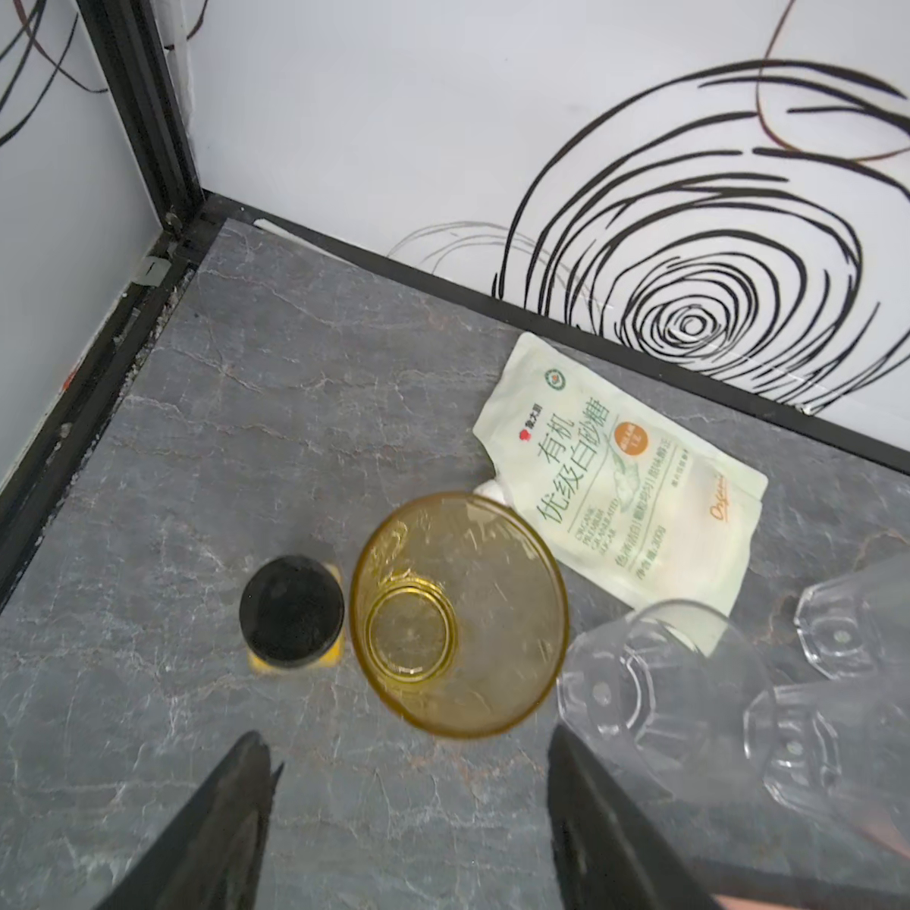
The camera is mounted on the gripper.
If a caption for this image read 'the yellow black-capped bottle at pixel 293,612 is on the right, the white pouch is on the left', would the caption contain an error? yes
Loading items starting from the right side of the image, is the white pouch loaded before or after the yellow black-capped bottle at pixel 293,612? before
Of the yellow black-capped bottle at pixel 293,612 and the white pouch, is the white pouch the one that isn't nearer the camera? yes
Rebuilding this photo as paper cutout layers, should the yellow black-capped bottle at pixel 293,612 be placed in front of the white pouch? yes
